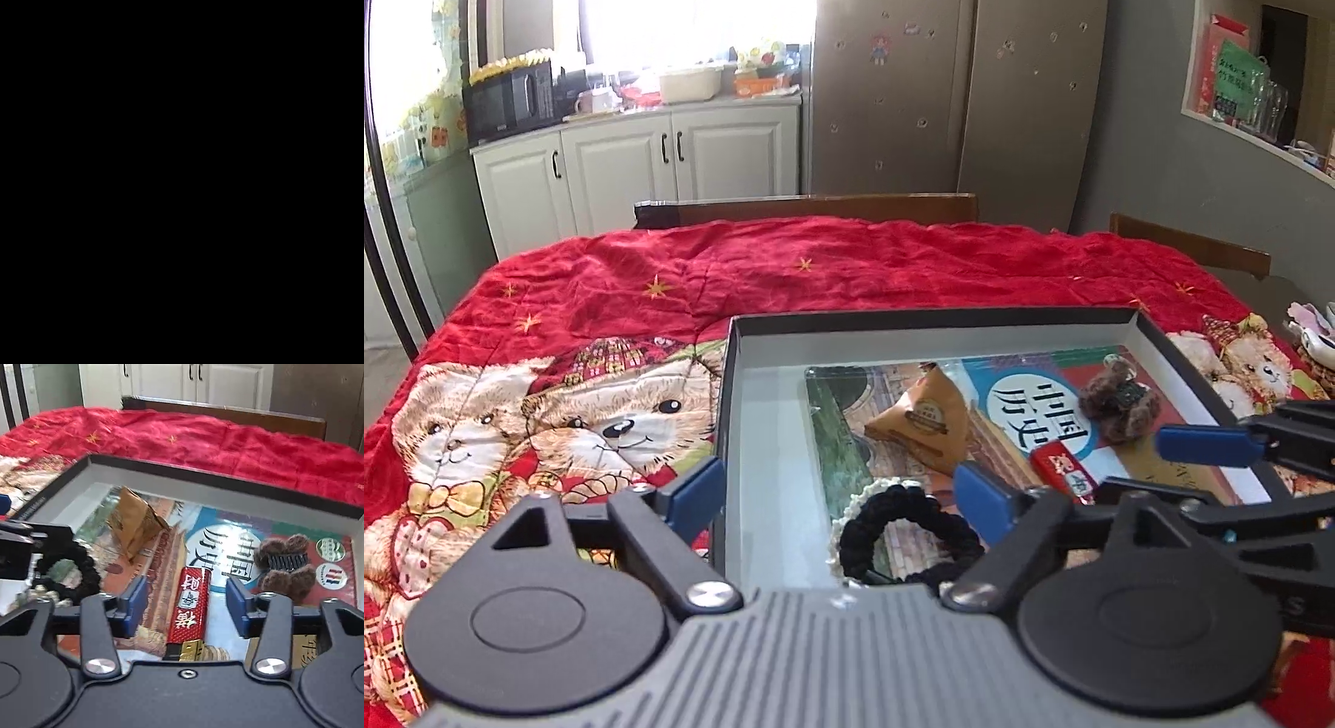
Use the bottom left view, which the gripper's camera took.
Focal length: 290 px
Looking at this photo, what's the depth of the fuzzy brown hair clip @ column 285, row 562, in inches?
It's about 8.0 inches away.
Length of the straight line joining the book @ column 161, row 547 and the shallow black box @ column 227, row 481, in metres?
Estimated: 0.094 metres.
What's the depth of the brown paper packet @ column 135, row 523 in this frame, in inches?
It's about 9.1 inches away.
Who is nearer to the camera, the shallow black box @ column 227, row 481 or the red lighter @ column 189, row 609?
the red lighter
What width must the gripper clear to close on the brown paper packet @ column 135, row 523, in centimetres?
4.2 centimetres or so.
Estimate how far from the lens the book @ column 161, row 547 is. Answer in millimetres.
Depth: 254 millimetres.
